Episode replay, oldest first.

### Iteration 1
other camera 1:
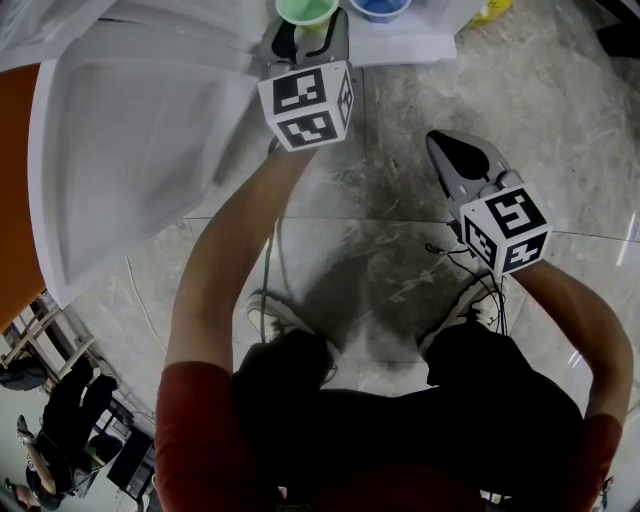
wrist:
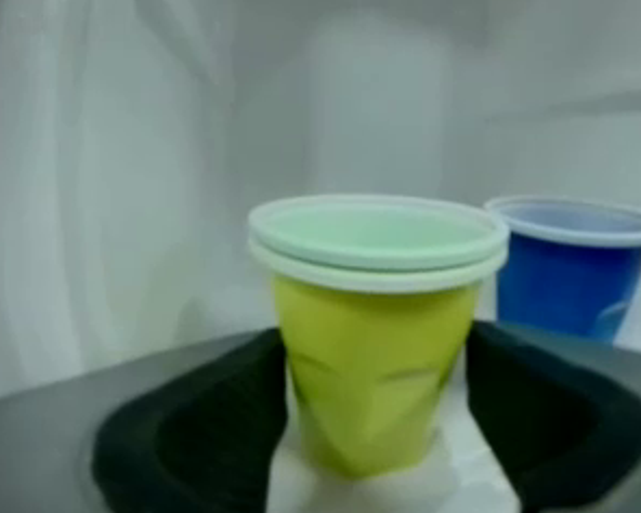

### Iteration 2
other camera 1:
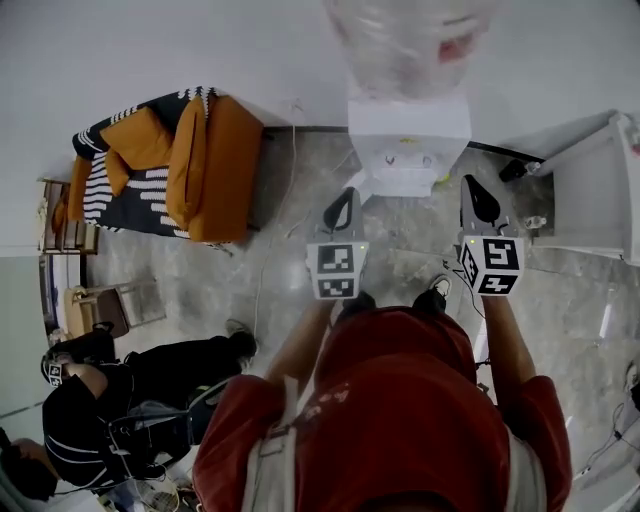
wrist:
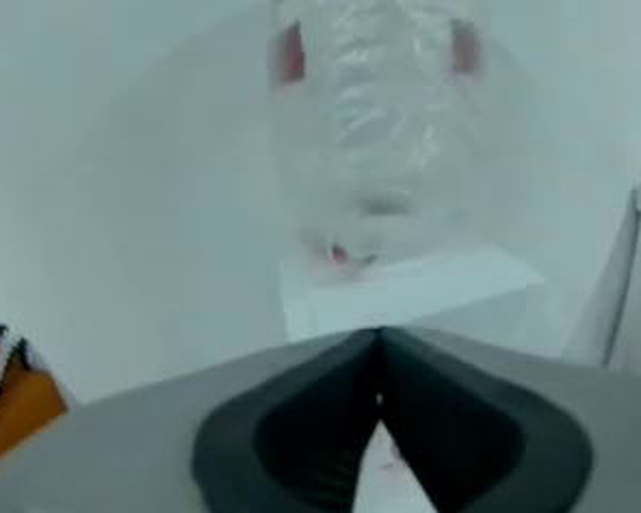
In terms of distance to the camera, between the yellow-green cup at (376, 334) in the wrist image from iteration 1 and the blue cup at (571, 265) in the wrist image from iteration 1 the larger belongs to the blue cup.
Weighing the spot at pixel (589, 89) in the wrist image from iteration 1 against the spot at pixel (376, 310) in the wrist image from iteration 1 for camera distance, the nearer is the spot at pixel (376, 310) in the wrist image from iteration 1.
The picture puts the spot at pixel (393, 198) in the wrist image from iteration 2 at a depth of 33.8 centimeters.
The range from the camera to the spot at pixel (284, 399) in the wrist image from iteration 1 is 9.9 centimeters.
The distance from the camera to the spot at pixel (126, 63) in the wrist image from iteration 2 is 48.6 centimeters.
